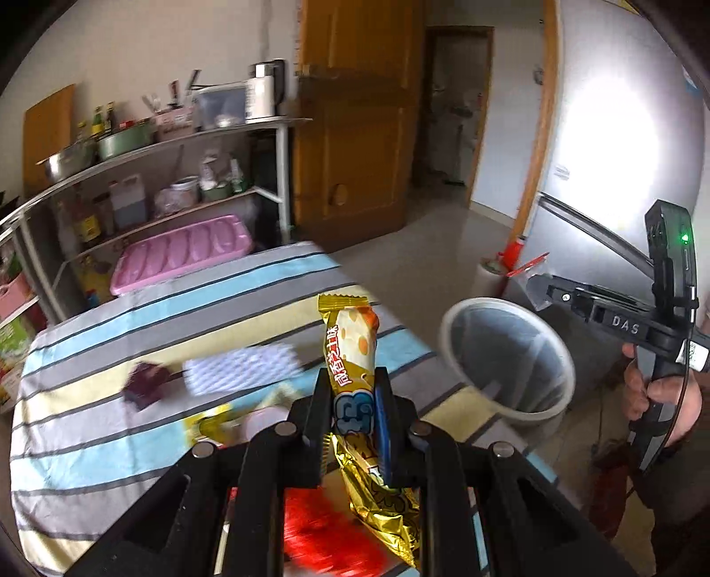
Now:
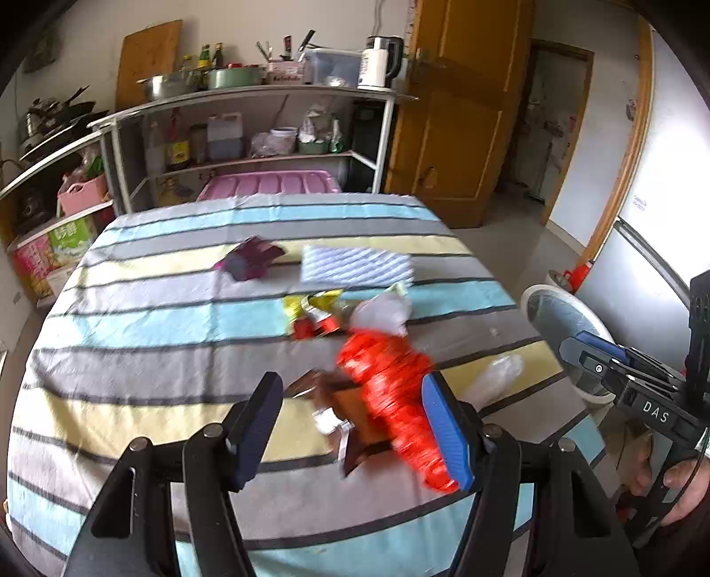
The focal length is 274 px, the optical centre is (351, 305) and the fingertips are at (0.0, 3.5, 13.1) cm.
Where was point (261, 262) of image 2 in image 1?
[154, 388]
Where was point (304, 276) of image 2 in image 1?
[195, 391]
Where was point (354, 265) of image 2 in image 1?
[237, 371]
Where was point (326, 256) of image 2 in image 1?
[210, 368]
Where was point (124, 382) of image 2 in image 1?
[87, 520]
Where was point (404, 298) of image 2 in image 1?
[288, 401]
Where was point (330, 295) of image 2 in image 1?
[221, 413]
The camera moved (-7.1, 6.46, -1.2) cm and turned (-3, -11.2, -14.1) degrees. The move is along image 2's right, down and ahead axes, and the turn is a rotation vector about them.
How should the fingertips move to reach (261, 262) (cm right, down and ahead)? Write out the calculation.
In image 1: (154, 388)
Lens distortion: too large to triangulate
Depth ≈ 24.1 cm
Right of the camera ≈ -8.2 cm
Down from the camera ≈ -3.9 cm
Offset = (right, down, depth) − fingertips = (-8.2, -3.9, 24.1) − (0.0, 3.5, 13.1) = (-8.2, -7.4, 11.0) cm
If I closed now, would that point be between the fingertips? no
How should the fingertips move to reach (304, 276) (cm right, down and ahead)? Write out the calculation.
In image 1: (195, 391)
Lens distortion: too large to triangulate
Depth ≈ 25.6 cm
Right of the camera = (x − centre x) × depth ÷ focal length = (304 − 351) × 25.6 ÷ 274 = -4.4 cm
Down from the camera = (y − centre y) × depth ÷ focal length = (276 − 305) × 25.6 ÷ 274 = -2.7 cm
Offset = (right, down, depth) − fingertips = (-4.4, -2.7, 25.6) − (0.0, 3.5, 13.1) = (-4.4, -6.2, 12.5) cm
If I closed now, would that point be between the fingertips? no
